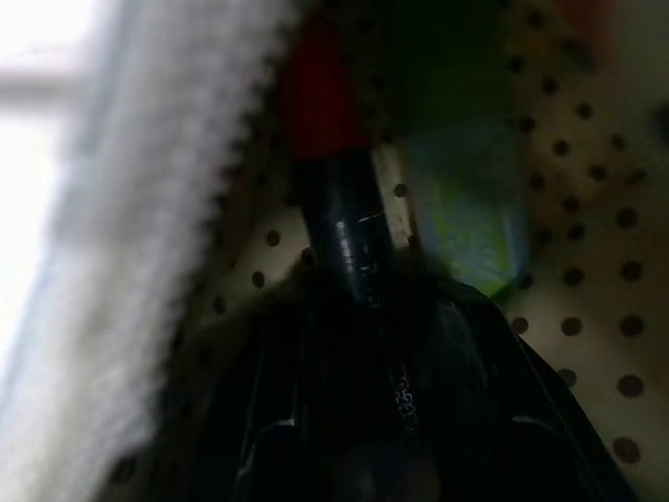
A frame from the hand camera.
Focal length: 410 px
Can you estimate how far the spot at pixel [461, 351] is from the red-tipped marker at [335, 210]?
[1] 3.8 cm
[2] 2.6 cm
[1] 3.8 cm
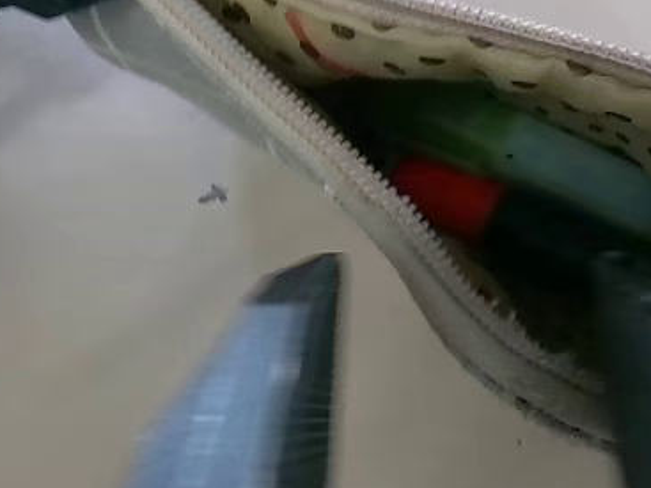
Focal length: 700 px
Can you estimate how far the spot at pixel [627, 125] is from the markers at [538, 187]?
1.9 cm
